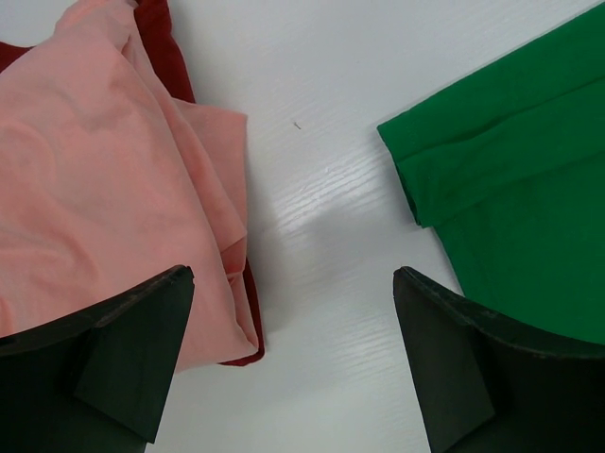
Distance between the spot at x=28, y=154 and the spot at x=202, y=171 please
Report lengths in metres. About 0.117 metres, straight-line.
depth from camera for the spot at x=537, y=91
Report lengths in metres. That's 0.208 metres.
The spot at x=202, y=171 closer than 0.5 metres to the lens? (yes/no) yes
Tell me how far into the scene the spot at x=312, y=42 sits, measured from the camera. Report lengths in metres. 0.238 metres.
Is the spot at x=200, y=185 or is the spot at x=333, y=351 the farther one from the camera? The spot at x=333, y=351 sits farther back.
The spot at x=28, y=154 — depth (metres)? I'd say 0.232 metres.
